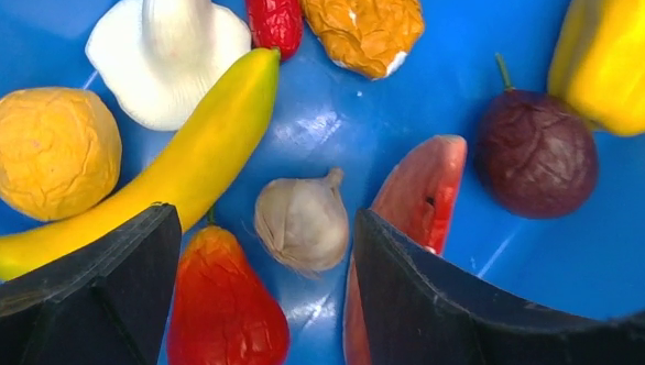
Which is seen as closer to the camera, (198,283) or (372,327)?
(372,327)

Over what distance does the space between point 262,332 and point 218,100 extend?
0.10 meters

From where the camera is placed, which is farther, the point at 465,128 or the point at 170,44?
the point at 465,128

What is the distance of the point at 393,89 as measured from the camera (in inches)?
10.32

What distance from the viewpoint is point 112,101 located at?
0.788 feet

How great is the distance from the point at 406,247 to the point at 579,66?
7.04 inches

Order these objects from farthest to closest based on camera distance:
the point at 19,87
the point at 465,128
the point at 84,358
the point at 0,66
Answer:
1. the point at 465,128
2. the point at 19,87
3. the point at 0,66
4. the point at 84,358

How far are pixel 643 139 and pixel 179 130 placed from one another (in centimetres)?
23.3

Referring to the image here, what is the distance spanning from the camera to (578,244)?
0.820ft

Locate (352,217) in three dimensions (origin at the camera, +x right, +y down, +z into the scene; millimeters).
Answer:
(16, 19, 263)

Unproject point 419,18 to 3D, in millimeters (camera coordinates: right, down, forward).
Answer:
(49, -84, 244)

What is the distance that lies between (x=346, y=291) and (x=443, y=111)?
0.367 ft

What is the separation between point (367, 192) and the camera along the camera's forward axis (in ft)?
0.87

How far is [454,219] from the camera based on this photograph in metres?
0.27

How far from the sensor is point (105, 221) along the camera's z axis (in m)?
0.21

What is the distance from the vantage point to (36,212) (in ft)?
0.65

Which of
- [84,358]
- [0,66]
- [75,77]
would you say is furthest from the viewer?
[75,77]

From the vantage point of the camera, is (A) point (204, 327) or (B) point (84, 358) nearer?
(B) point (84, 358)

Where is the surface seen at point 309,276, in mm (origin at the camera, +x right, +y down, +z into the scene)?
(-7, 51, 263)

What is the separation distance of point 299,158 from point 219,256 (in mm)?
69

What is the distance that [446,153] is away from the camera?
0.20 metres

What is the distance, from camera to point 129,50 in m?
0.23

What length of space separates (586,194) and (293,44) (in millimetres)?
154
